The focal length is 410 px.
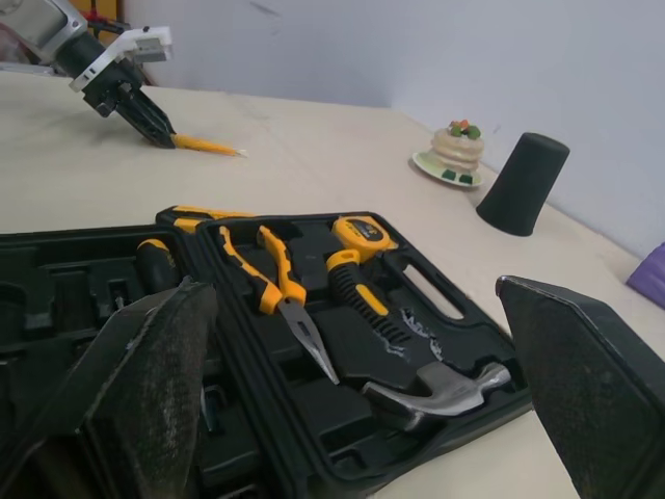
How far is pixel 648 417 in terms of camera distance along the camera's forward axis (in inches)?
2.26

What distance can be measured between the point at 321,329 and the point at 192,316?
182 millimetres

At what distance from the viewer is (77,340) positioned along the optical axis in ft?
0.751

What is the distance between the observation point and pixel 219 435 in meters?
0.194

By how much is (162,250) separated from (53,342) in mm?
86

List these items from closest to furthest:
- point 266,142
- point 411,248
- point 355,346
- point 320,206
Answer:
point 355,346
point 411,248
point 320,206
point 266,142

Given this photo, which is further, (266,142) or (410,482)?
(266,142)

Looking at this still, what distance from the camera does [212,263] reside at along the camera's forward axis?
0.284 meters

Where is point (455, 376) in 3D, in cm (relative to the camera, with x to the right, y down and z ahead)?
(7.8, 7.7, 25.4)

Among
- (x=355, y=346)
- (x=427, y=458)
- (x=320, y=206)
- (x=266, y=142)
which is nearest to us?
(x=427, y=458)

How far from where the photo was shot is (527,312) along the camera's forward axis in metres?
0.087

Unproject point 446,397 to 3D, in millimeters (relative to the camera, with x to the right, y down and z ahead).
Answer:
(67, 84, 238)

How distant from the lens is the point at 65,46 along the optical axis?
15.89 inches

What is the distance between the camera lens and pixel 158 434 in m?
0.065

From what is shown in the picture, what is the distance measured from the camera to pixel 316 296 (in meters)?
0.300

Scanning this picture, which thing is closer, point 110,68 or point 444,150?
point 110,68

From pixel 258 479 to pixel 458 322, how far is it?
0.176 metres

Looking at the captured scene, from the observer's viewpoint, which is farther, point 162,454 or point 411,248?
point 411,248

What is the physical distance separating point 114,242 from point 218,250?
0.234 feet

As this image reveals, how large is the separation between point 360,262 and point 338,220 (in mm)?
49

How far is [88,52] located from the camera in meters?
0.409

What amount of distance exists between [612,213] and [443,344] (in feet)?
1.534

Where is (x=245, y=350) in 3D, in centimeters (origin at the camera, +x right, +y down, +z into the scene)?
(-4.8, 5.5, 23.1)
